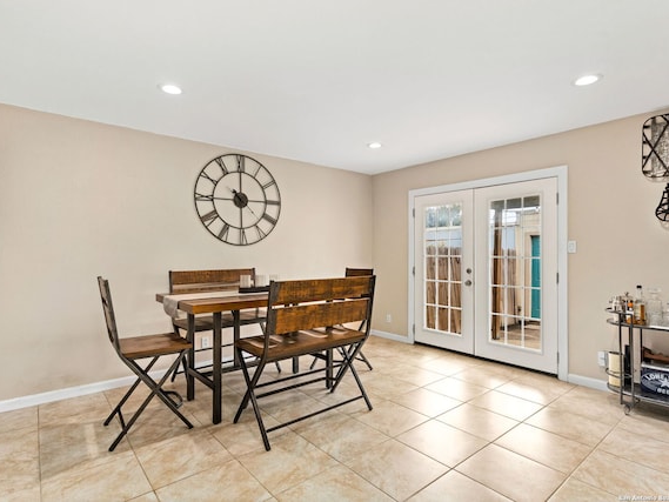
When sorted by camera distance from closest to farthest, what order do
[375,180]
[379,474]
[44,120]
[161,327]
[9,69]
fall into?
[379,474], [9,69], [44,120], [161,327], [375,180]

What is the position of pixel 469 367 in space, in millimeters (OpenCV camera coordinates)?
(1368, 1175, 3775)

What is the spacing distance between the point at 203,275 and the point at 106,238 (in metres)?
0.87

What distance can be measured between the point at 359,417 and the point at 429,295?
2312 mm

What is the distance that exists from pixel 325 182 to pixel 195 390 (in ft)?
9.28

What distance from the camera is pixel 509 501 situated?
174cm

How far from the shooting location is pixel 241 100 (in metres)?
2.76

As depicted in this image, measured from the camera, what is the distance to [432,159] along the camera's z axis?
443cm

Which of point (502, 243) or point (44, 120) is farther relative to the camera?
point (502, 243)

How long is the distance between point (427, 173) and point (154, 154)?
9.85 feet

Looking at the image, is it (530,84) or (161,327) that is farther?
(161,327)

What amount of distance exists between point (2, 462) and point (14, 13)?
233 centimetres

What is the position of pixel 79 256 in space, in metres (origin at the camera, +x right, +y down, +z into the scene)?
(-2.09, 0.05, 3.14)

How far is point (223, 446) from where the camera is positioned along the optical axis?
227 centimetres

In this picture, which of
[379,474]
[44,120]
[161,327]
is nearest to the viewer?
[379,474]

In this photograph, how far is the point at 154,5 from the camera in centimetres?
171

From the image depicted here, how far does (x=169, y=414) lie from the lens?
2711mm

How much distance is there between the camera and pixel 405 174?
490cm

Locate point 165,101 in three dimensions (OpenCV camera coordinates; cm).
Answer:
(-124, -109, 279)

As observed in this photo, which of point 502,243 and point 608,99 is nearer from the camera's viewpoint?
point 608,99

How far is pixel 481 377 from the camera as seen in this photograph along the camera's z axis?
345 centimetres

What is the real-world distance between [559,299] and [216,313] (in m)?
2.99

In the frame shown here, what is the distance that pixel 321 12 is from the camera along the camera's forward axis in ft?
5.74
